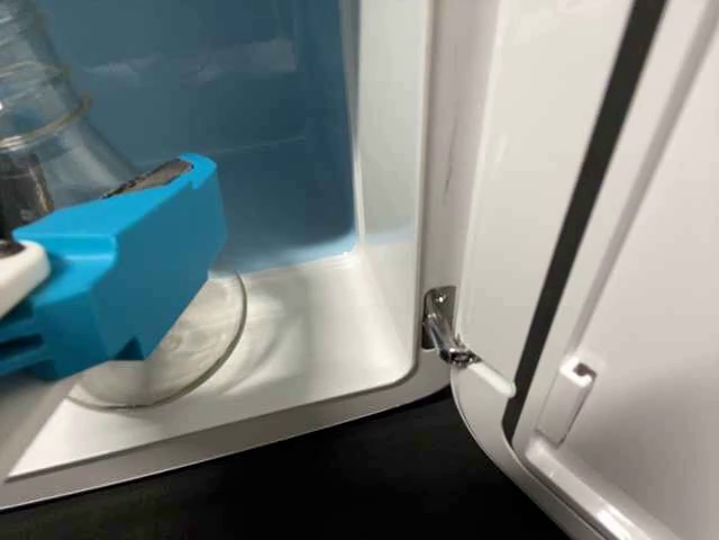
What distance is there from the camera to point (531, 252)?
13.3 centimetres

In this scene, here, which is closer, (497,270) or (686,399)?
(686,399)

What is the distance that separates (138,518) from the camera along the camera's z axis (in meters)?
0.20

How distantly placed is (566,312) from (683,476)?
0.05 metres

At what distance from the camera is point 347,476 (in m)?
0.21

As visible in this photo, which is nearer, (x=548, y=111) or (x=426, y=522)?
(x=548, y=111)

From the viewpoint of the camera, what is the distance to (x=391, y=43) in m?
0.14

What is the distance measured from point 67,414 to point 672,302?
219 mm

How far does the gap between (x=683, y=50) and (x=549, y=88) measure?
0.03m

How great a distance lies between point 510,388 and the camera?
0.548ft

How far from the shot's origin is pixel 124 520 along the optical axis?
202 mm

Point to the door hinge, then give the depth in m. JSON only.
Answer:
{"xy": [444, 326], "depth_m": 0.182}

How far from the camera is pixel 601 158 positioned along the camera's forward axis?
4.18 inches

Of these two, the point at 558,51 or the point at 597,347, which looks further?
the point at 597,347

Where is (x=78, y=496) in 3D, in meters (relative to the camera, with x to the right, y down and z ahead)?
(-0.118, 0.096, 0.210)

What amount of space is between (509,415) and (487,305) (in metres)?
0.04

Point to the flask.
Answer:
(45, 125)

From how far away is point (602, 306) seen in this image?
0.13m

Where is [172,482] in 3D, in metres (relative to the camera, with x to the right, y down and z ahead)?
(-0.078, 0.091, 0.212)
